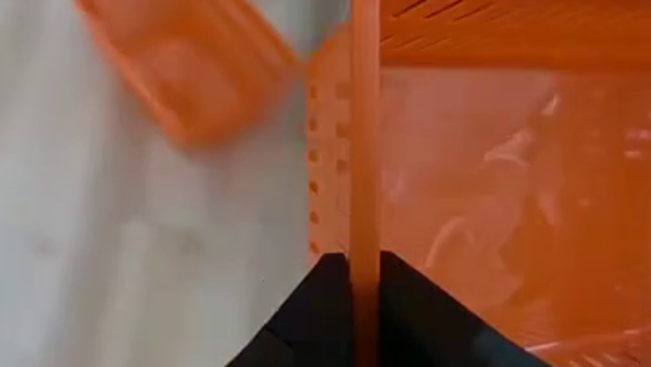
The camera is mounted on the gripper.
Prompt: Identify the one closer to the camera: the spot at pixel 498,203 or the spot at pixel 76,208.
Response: spot at pixel 498,203

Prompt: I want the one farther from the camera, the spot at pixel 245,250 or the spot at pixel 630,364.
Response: spot at pixel 245,250

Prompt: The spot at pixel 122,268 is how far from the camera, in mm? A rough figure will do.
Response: 396

